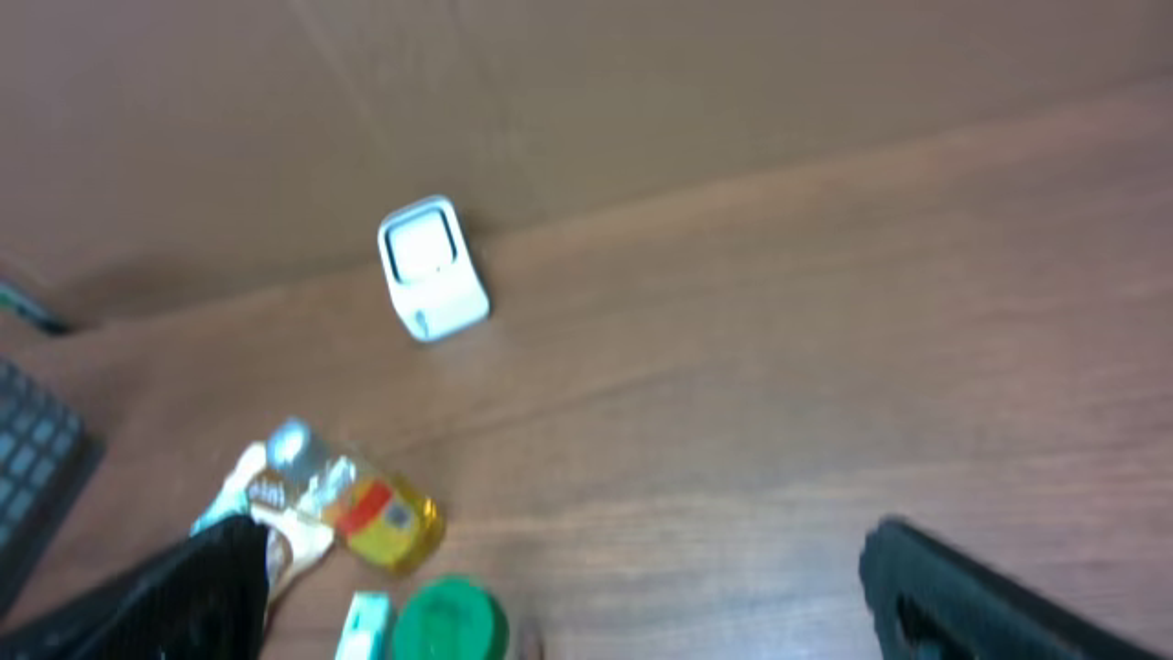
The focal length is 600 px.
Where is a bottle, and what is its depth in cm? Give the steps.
Pixel: (385, 519)
Opposite edges: (329, 525), (371, 467)
Size in the image = sqrt((371 - 329)^2 + (525 - 467)^2) = 72 px
Physical size: about 4.6 cm
Depth = focal length * physical size / size in the image = 600 * 4.6 / 72 = 38.3 cm
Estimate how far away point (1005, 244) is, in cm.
49.7
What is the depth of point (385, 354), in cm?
64.9
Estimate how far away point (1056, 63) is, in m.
0.56
